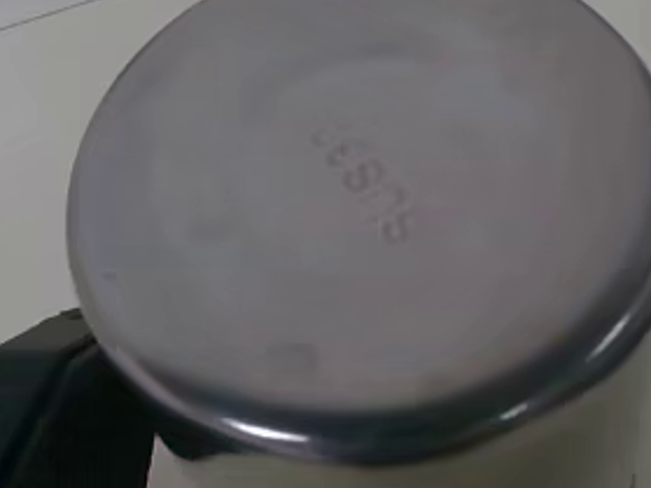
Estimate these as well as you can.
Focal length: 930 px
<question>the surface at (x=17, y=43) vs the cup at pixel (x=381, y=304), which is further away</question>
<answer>the surface at (x=17, y=43)</answer>
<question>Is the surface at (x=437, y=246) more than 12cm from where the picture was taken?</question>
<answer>no</answer>
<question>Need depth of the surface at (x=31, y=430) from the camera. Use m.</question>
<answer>0.067m</answer>
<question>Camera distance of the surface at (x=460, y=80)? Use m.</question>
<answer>0.072m</answer>
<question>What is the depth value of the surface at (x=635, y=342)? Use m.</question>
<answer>0.064m</answer>
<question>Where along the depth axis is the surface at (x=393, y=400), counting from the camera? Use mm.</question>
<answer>61mm</answer>
